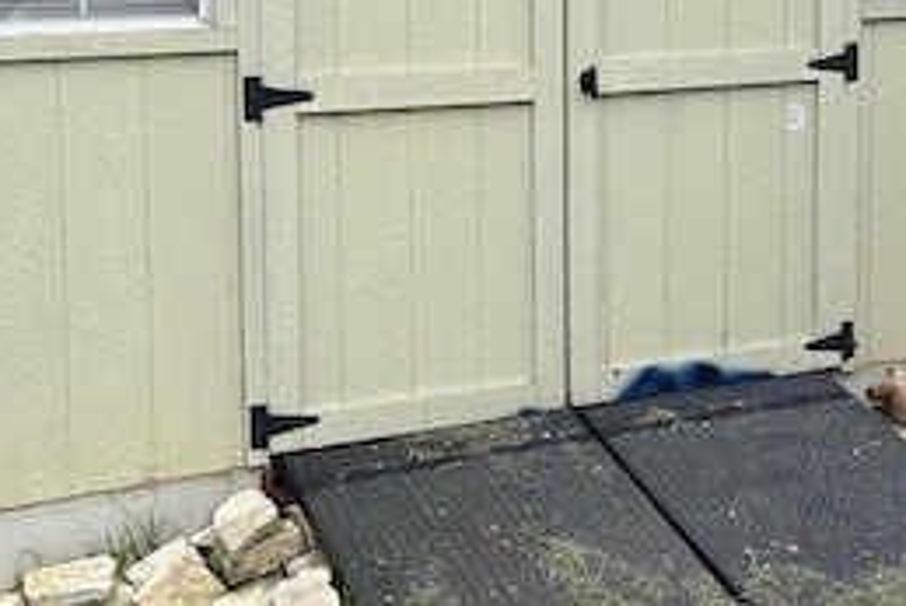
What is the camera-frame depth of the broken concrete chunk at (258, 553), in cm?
343.9
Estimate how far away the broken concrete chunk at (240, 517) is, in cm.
345.6
